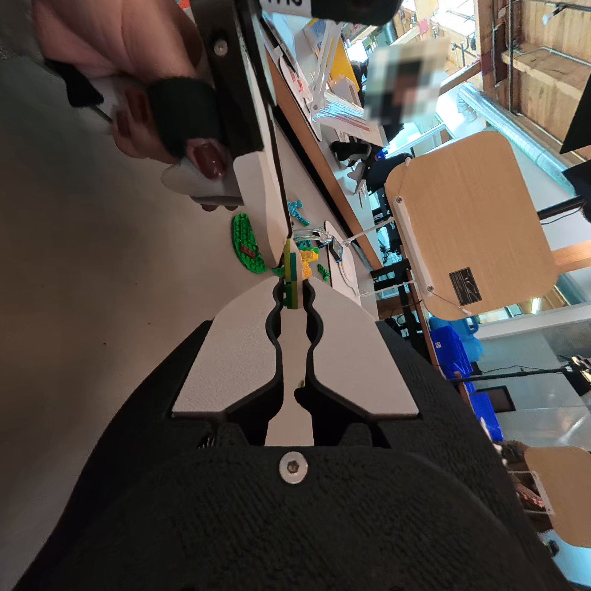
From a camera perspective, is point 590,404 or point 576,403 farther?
point 576,403

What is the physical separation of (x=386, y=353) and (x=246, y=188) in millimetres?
92

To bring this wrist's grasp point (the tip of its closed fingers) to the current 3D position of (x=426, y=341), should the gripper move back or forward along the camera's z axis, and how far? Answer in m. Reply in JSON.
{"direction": "forward", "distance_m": 1.565}

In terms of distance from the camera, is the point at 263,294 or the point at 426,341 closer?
the point at 263,294

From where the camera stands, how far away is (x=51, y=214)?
0.15 metres

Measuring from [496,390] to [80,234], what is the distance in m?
2.75

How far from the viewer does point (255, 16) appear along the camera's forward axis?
13.3 centimetres

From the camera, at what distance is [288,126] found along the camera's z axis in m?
0.56

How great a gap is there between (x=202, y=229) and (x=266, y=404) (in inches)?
8.57

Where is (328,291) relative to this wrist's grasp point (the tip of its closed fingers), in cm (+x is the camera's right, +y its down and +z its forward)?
(1.6, 0.6, -3.2)

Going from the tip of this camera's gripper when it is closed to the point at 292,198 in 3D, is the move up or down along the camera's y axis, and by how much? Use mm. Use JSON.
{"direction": "up", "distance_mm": 178}

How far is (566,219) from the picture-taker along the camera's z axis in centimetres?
340.6

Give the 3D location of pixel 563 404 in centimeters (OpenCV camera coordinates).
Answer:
(296.6, 121.1, 274.4)

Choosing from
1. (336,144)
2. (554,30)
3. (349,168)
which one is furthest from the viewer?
(554,30)

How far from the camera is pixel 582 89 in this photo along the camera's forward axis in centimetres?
317.3

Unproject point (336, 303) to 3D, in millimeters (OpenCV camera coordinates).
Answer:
(17, 4, 104)

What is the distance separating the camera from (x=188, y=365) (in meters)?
0.08

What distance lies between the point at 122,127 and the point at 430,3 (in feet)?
24.63

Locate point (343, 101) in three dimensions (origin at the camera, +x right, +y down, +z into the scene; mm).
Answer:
(147, -589, 754)

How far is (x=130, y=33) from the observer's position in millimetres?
101

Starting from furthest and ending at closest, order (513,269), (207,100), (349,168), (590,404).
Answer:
(590,404) > (349,168) > (513,269) > (207,100)

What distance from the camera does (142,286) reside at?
179 mm

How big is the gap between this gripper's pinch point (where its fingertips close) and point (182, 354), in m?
0.08

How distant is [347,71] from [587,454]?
2.10m

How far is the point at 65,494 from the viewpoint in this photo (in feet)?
0.39

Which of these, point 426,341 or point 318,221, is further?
point 426,341

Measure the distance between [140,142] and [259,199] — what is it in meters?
0.08
